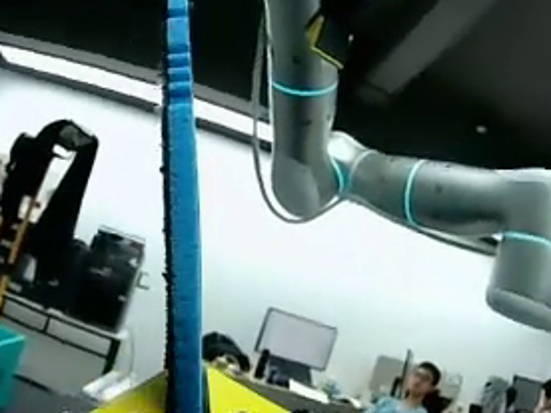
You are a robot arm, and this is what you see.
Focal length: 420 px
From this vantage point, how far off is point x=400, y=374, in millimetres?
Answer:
About 3281 millimetres.
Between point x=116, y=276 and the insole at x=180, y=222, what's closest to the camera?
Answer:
The insole at x=180, y=222.
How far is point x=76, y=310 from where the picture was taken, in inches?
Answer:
About 97.8 inches.
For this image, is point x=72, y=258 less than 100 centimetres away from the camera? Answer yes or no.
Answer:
No.
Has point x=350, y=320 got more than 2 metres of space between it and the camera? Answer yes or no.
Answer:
Yes.
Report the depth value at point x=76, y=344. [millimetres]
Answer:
About 2790 millimetres.
